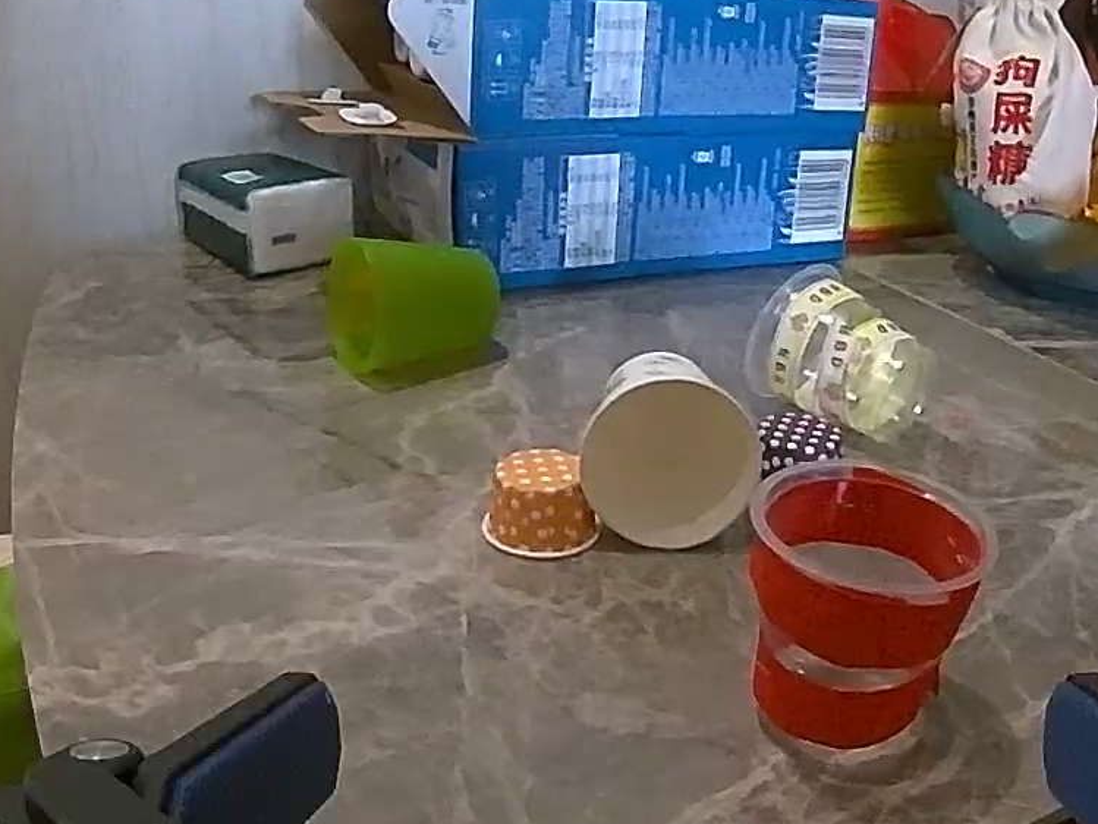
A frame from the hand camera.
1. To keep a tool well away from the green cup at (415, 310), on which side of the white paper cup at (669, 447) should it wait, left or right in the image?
right
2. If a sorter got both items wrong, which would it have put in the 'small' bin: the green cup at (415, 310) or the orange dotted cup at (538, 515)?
the green cup
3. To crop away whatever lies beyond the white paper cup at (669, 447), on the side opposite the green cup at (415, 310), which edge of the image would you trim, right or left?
right
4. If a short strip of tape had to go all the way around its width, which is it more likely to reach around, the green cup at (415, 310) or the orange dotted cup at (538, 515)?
the orange dotted cup
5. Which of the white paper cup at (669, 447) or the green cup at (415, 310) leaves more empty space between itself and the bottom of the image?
the green cup
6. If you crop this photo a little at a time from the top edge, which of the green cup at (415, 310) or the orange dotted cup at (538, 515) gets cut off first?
the green cup
